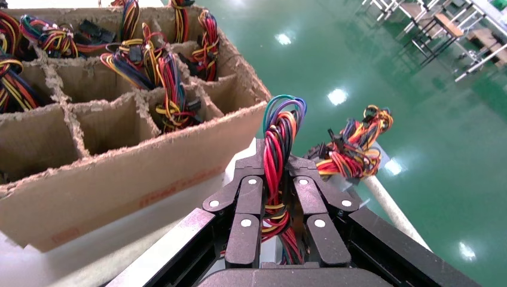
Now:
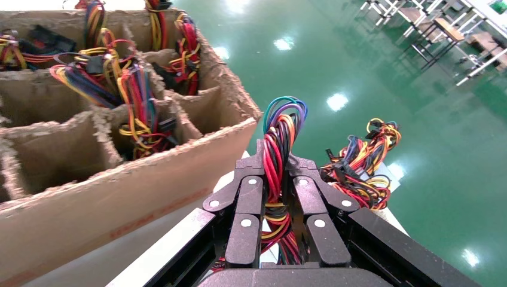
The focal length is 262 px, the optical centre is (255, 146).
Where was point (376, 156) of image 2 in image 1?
[370, 136]
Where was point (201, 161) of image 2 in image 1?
[222, 137]
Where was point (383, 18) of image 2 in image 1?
[384, 14]
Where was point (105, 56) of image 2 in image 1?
[145, 47]
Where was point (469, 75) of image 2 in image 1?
[468, 71]
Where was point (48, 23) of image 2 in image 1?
[93, 18]
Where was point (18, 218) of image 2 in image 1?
[89, 172]
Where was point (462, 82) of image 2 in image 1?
[460, 78]
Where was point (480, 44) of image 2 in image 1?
[480, 40]
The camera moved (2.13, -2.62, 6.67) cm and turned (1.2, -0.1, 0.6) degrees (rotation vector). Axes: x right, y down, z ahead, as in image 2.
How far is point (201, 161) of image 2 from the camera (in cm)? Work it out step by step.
In image 1: (222, 137)
Lens distortion: small
With the camera's turn undone = (222, 137) rotated by (-1.2, 0.1, -0.6) degrees = (222, 143)
Parallax in x = 222 - 201 = 21 px
Pixels from centre = 222 - 255 = -33 px
Depth = (focal length · move right - pixels from centre · move ahead) / parallax = (262 · 2.13 - (-33) · 6.67) / 21 = (558.06 - (-220.11)) / 21 = 778.17 / 21 = 37.1 cm
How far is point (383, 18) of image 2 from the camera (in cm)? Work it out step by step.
In image 1: (384, 14)
Lens distortion: small
With the camera's turn undone = (384, 14) rotated by (-1.2, 0.1, -0.6) degrees = (382, 19)
Parallax in x = 382 - 383 = -1 px, too small to triangulate
Depth by eye ≈ 349.4 cm
